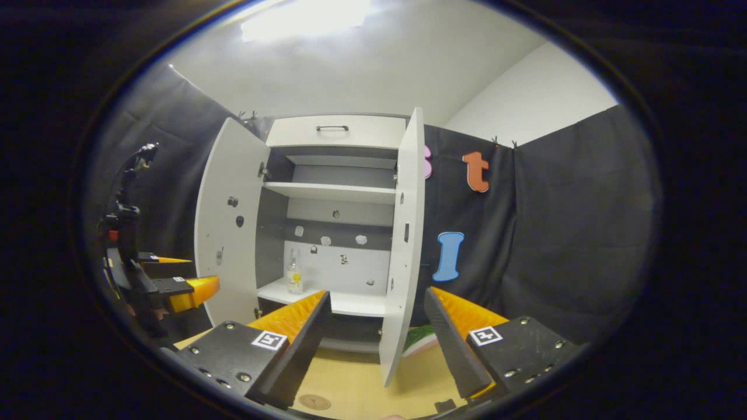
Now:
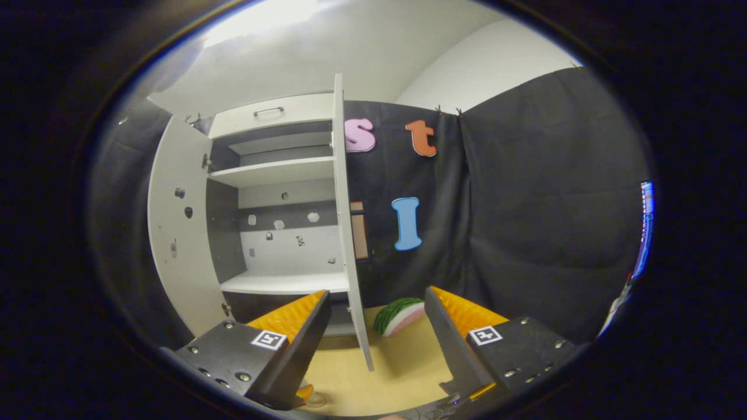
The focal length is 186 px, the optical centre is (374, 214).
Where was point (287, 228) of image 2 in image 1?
[333, 245]
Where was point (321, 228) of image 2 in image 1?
[366, 251]
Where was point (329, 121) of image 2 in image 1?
[395, 151]
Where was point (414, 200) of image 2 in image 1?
[460, 236]
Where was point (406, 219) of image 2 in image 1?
[449, 252]
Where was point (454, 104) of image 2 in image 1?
[509, 135]
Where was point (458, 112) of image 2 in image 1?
[514, 145]
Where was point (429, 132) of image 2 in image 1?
[485, 165]
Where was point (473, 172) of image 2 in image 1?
[519, 211]
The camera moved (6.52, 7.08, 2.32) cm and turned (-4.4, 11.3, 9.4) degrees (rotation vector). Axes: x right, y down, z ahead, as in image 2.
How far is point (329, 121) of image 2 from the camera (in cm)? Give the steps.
Same point in image 1: (395, 151)
Lens distortion: too large to triangulate
Depth: about 56.0 cm
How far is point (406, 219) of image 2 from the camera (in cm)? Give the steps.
Same point in image 1: (449, 252)
Lens distortion: too large to triangulate
Depth: about 97.9 cm
